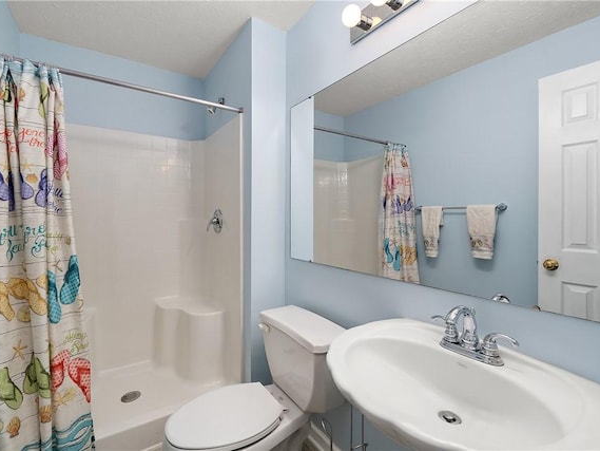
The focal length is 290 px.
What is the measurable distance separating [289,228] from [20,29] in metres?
2.04

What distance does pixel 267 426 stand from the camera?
108 cm

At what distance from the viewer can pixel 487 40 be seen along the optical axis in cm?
86

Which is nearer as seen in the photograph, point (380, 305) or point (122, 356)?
point (380, 305)

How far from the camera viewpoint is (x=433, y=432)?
51 centimetres

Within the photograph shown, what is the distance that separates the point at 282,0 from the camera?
1.46 meters

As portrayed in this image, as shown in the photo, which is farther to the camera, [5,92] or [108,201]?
[108,201]

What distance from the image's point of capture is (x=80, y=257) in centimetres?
194

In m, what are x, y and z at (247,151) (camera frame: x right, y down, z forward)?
(-0.30, -0.43, 1.65)

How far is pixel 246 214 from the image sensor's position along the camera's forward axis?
65.4 inches

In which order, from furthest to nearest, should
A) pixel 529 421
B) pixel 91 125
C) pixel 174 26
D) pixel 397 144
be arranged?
pixel 91 125 > pixel 174 26 > pixel 397 144 > pixel 529 421

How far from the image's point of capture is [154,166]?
2204mm

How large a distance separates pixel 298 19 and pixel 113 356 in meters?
2.48

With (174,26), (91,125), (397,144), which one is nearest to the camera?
(397,144)

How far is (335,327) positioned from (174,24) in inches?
74.2

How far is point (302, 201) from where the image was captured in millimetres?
1590

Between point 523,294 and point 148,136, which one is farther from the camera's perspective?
point 148,136

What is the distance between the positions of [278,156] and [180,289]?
138 cm

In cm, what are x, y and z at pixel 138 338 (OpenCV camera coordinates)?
(-119, 83, 211)

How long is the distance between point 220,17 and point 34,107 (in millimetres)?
1026

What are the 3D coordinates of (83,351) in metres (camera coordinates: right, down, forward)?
(-0.97, 0.56, 1.27)

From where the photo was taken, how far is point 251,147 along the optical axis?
5.26ft

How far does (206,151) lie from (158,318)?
1.32m
